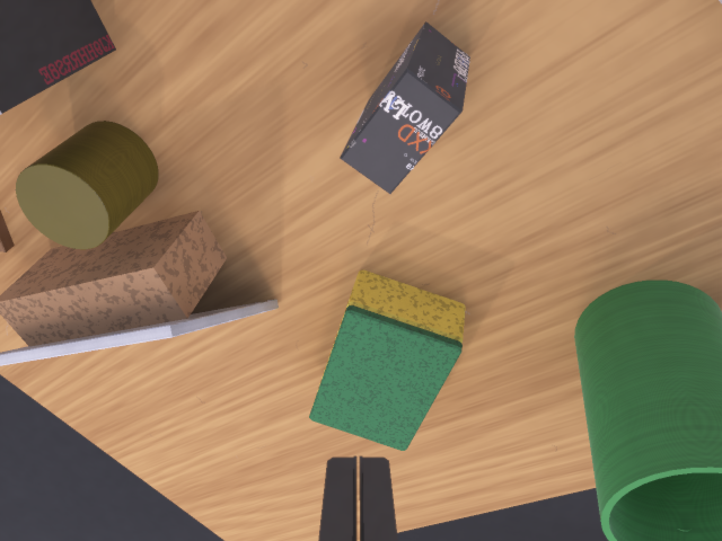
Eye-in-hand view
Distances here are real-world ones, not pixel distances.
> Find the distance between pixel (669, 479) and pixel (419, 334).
About 0.136 m.
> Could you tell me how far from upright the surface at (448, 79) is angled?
About 0°.
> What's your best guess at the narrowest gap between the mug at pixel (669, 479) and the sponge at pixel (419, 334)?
About 0.060 m.
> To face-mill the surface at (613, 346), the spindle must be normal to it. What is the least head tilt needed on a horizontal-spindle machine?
About 0°.
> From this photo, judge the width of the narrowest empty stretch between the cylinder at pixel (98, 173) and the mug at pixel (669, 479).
About 0.236 m.
